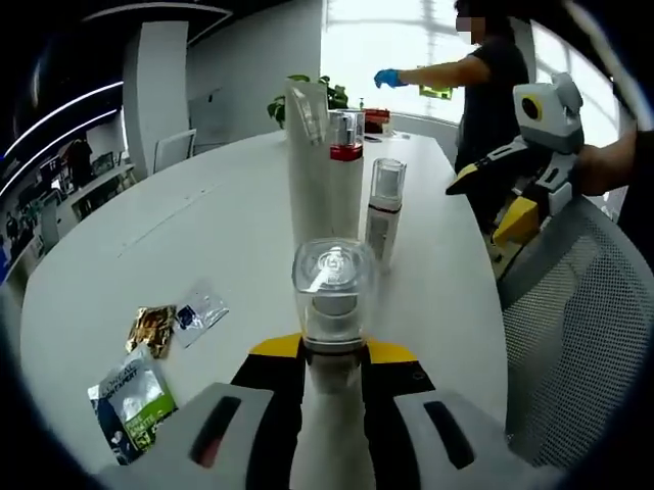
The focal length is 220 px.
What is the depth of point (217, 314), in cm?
18.9
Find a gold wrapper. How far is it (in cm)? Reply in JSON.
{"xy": [153, 324], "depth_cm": 16.1}
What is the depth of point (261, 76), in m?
2.034
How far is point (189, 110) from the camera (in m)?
2.488
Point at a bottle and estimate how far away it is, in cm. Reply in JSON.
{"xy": [386, 188], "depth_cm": 17.9}
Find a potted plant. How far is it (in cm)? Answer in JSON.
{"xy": [337, 99], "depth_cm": 78.8}
